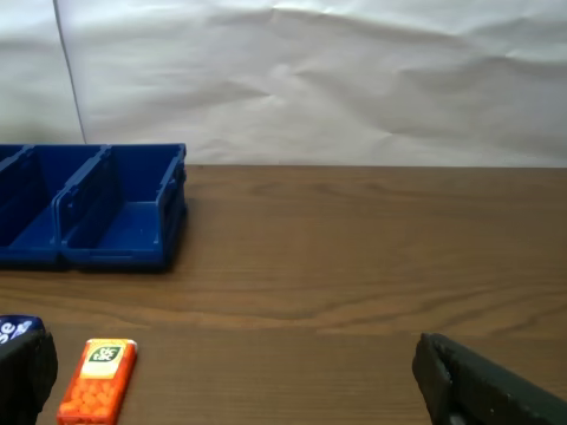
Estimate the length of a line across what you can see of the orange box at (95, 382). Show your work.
True size ≈ 3.8 cm
Edges: (74, 375), (125, 392)
Size in pixels = √((125 - 74)² + (392 - 375)²) = 54 px
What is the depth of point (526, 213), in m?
0.477
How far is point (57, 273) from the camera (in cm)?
38.5
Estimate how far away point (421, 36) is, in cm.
49.9
